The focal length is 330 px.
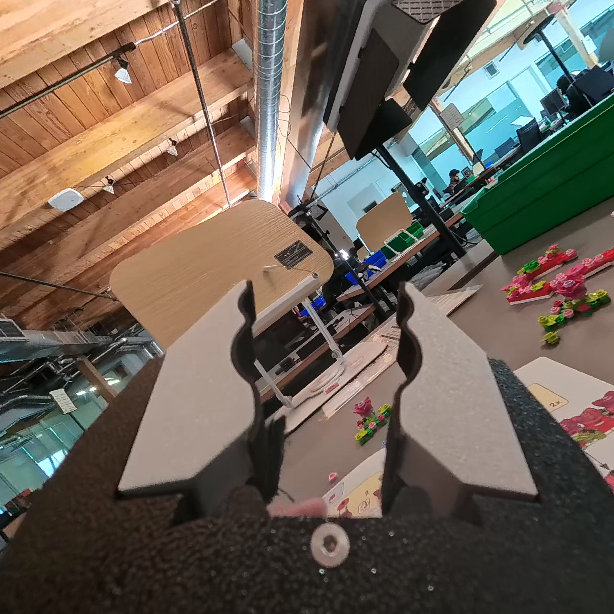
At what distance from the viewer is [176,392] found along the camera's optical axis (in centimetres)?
8.1

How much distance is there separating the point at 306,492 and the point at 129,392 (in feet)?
0.907

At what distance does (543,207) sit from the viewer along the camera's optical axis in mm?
471

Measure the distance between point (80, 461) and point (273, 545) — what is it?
0.044 metres

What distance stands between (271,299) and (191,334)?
47.4 cm

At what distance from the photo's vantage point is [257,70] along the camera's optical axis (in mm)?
2940

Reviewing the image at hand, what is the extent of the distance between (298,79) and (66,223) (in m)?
3.235

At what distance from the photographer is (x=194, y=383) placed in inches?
3.31

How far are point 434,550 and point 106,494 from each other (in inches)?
2.24

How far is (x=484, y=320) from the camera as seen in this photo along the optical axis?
0.366 metres

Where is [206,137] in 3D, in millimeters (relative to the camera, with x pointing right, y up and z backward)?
(-1310, 2239, -4545)

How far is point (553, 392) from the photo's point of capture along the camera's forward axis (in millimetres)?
198

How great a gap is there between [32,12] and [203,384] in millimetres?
3081

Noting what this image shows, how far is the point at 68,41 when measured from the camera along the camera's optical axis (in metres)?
2.178

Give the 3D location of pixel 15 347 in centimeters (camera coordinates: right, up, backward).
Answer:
(-344.0, -49.2, -412.0)

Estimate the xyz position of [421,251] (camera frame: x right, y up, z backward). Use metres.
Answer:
(0.715, 0.335, -2.009)

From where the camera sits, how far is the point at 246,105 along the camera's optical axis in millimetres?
4485

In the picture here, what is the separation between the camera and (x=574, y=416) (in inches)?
6.80
